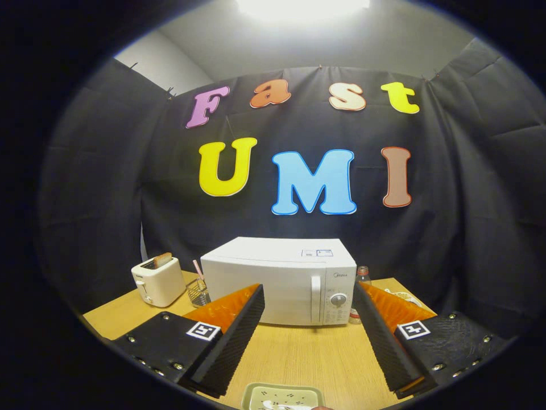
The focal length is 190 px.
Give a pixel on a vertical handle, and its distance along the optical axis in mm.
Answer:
(316, 299), 386 mm

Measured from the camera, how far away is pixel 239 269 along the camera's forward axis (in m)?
0.43

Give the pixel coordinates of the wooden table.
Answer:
(306, 353)

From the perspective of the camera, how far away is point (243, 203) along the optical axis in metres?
0.83

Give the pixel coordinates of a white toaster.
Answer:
(158, 281)

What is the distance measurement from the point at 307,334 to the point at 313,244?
12.99 inches

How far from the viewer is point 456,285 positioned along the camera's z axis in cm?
43.0

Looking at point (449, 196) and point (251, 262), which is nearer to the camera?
point (251, 262)

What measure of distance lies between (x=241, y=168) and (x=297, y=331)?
30.10 inches

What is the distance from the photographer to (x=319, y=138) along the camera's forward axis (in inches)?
29.64

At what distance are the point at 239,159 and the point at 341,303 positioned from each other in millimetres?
772

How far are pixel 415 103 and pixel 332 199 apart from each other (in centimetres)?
77.0

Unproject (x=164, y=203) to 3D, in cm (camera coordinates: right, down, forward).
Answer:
(-62.2, -2.0, 93.1)

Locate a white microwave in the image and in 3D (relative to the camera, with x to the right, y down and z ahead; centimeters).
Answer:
(283, 282), at (1.8, 20.8, 40.6)

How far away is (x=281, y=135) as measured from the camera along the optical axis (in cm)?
80.4

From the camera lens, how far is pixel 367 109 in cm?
69.6

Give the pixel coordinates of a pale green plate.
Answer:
(282,397)

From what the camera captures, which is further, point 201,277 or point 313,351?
point 201,277

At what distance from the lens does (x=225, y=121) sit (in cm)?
89.4

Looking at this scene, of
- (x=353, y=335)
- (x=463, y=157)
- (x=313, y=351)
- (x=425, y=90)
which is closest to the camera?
(x=313, y=351)

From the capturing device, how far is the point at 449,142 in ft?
1.72

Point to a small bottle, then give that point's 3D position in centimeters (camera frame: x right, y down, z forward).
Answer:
[362,277], at (21.7, 21.2, 39.7)

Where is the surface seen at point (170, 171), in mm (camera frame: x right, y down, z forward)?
(-594, -217, 939)
